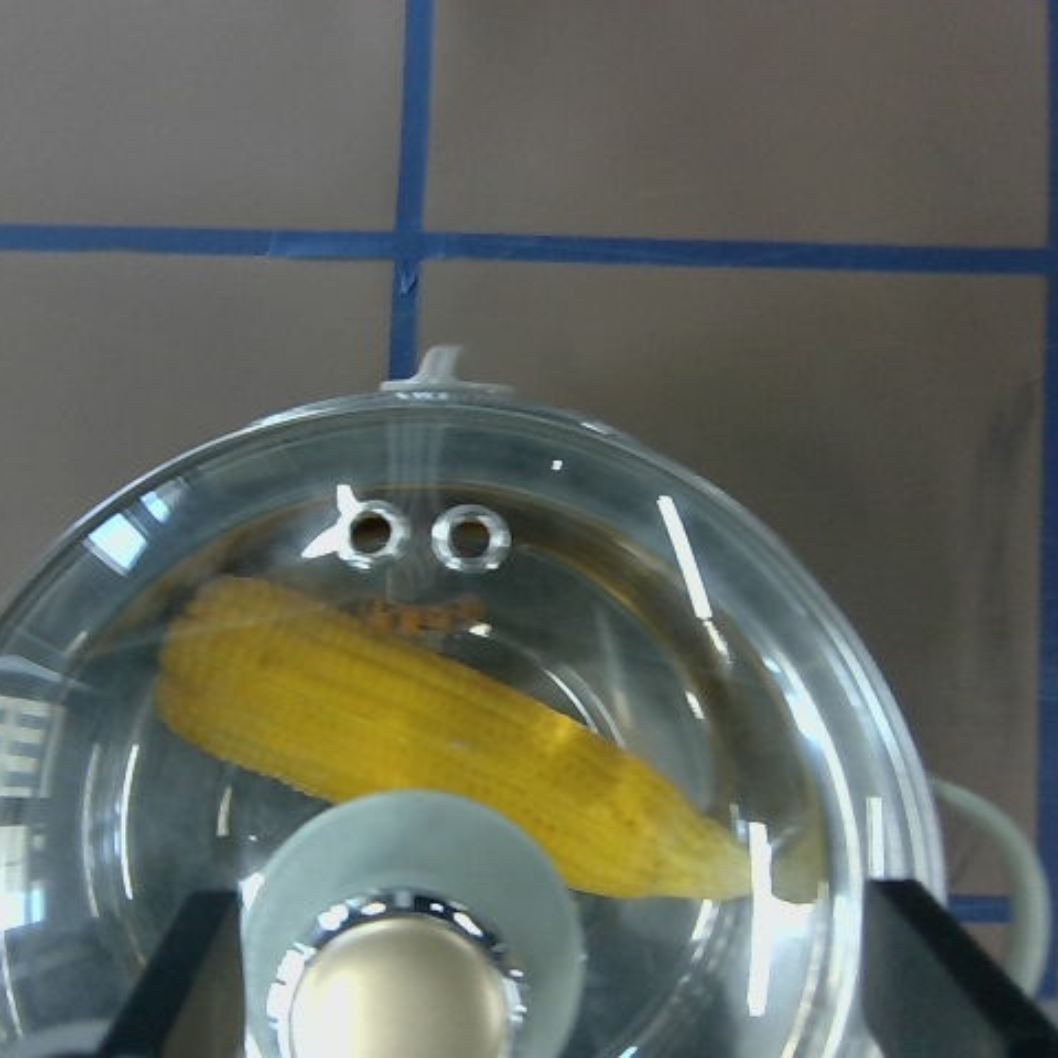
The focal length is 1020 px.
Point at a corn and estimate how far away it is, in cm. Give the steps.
Position in the image: (278, 684)
Edges: (169, 638), (748, 876)
Size in pixels = √((748 - 169)² + (876 - 638)²) = 626 px
Physical size ≈ 16.7 cm
Distance from the camera = focal length × physical size / size in pixels = 1020 × 16.7 / 626 = 27.2 cm
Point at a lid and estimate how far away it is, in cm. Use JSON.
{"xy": [366, 589], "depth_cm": 27.5}
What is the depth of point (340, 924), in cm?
17.4
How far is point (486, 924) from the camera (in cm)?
17.6
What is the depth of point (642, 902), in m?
0.283
